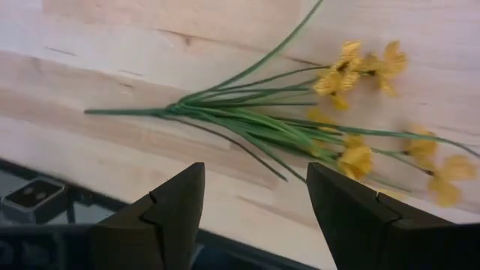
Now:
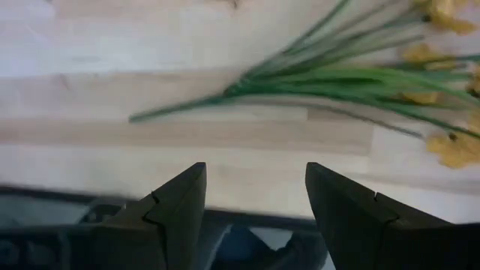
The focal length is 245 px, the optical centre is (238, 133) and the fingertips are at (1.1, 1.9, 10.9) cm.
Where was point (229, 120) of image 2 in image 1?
[167, 133]
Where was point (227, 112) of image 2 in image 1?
[167, 127]
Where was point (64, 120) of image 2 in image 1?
[27, 98]
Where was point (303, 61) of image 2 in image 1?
[228, 99]
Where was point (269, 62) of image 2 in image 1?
[203, 93]
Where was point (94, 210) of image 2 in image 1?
[31, 185]
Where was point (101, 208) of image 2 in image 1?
[40, 185]
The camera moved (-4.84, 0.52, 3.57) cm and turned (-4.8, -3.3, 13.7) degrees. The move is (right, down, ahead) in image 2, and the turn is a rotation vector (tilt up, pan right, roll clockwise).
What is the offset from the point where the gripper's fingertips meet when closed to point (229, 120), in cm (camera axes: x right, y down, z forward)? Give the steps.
In image 1: (167, 133)
Lens distortion: small
With the camera's turn undone = (167, 133) rotated by (4.8, 3.3, -13.7) degrees = (181, 128)
Parallax in x = 181 - 229 = -48 px
Pixels from centre = 181 - 238 = -57 px
Depth = (focal length × move right - pixels from centre × move ahead) / parallax = (245 × (-4.84) - (-57) × 3.57) / (-48) = (-1185.8 - (-203.49)) / (-48) = -982.31 / (-48) = 20.5 cm
Right of the camera = (x - centre x) × depth / focal length = (229 - 238) × 20.5 / 245 = -0.8 cm
Down from the camera = (y - centre y) × depth / focal length = (120 - 133) × 20.5 / 245 = -1.1 cm
From the fingertips = (right, down, depth) - fingertips = (-0.8, -1.1, 20.5) - (1.1, 1.9, 10.9) = (-1.9, -3.0, 9.6) cm
Between the fingers? no
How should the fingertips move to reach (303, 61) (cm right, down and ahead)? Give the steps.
In image 1: (228, 99)
Lens distortion: small
With the camera's turn undone = (228, 99) rotated by (4.8, 3.3, -13.7) degrees = (232, 80)
Parallax in x = 232 - 303 = -71 px
Pixels from centre = 232 - 238 = -6 px
Depth = (focal length × move right - pixels from centre × move ahead) / parallax = (245 × (-4.84) - (-6) × 3.57) / (-71) = (-1185.8 - (-21.42)) / (-71) = -1164.38 / (-71) = 16.4 cm
Right of the camera = (x - centre x) × depth / focal length = (303 - 238) × 16.4 / 245 = 4.4 cm
Down from the camera = (y - centre y) × depth / focal length = (61 - 133) × 16.4 / 245 = -4.8 cm
From the fingertips = (right, down, depth) - fingertips = (4.4, -4.8, 16.4) - (1.1, 1.9, 10.9) = (3.3, -6.7, 5.5) cm
Between the fingers? no
